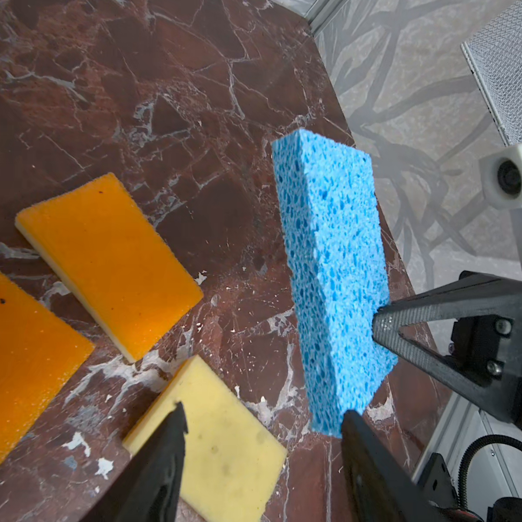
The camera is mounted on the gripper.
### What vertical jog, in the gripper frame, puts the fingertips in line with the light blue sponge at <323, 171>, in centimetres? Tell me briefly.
Shift 6.2 cm up.

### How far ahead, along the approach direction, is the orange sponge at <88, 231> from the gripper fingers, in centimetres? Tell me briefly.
I'd say 13.0 cm.

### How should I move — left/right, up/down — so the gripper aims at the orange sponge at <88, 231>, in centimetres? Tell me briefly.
Adjust 11.8 cm to the left and 1.3 cm up.

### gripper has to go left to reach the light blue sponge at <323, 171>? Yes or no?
no

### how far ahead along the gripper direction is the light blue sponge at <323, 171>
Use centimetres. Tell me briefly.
Still 7.2 cm.

